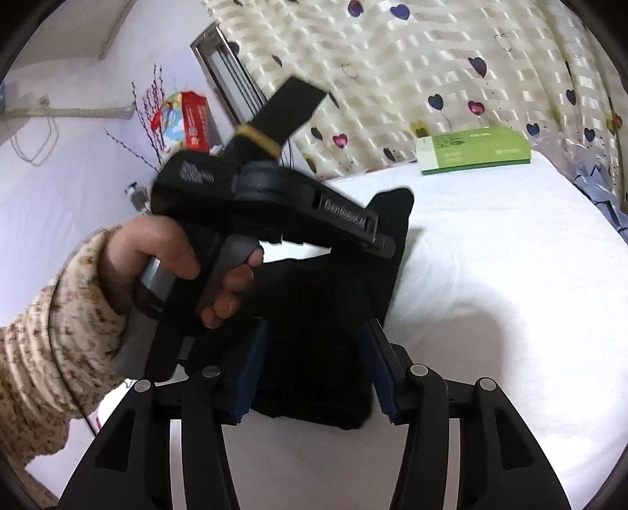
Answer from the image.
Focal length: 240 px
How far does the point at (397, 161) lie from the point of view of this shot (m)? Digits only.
0.593

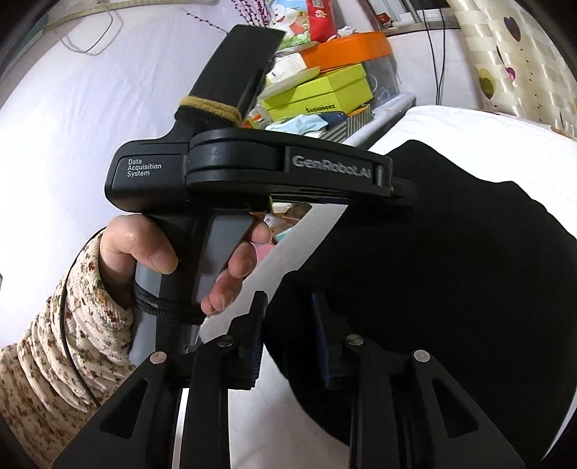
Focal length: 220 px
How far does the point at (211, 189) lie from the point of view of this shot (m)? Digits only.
0.076

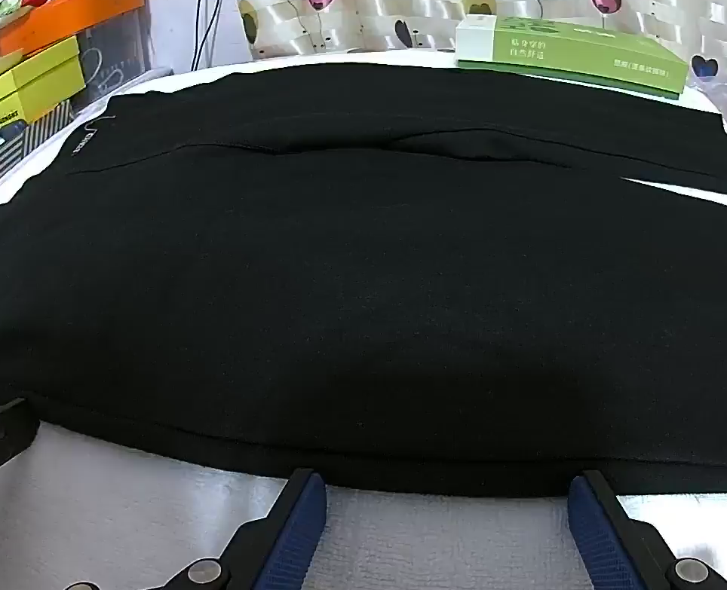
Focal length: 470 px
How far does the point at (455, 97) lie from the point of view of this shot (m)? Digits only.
0.302

